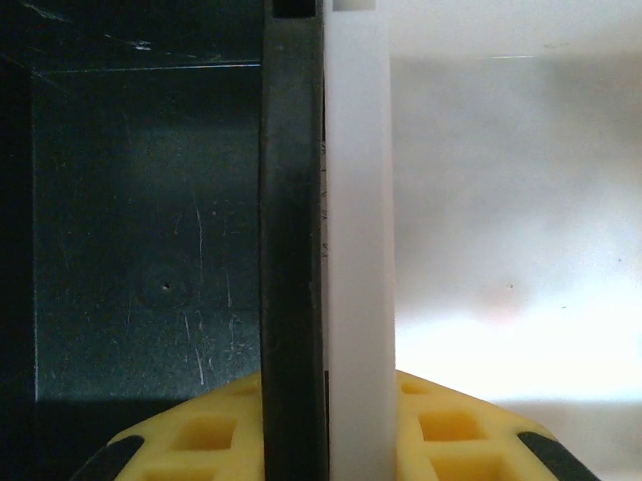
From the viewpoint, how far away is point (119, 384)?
142 mm

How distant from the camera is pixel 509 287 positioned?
134 mm

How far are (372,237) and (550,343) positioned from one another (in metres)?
0.108

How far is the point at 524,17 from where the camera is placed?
0.118 metres

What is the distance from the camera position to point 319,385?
0.060m

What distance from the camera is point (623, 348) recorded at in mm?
133

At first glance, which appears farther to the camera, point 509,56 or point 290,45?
point 509,56

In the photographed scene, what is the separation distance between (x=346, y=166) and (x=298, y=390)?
0.117 feet

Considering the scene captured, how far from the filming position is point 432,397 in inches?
2.94

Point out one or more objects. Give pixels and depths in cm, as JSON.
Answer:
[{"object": "white bin", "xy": [502, 200], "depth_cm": 13.4}, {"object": "black bin", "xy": [141, 252], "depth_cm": 14.1}]

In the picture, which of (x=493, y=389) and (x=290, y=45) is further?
(x=493, y=389)

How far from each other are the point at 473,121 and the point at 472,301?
62 mm

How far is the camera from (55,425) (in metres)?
0.142

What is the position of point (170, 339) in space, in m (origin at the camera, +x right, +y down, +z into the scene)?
(-0.055, 0.036, 0.141)

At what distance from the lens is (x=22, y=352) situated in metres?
0.138

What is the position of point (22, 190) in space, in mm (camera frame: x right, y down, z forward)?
(-107, -18, 137)

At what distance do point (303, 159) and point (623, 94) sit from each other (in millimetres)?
132
